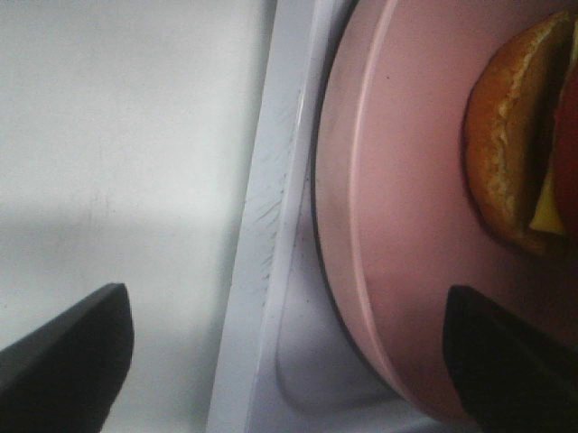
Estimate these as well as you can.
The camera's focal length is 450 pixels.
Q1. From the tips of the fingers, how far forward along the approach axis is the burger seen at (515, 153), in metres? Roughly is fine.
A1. 0.07

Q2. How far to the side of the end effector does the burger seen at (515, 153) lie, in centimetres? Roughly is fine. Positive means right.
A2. 9

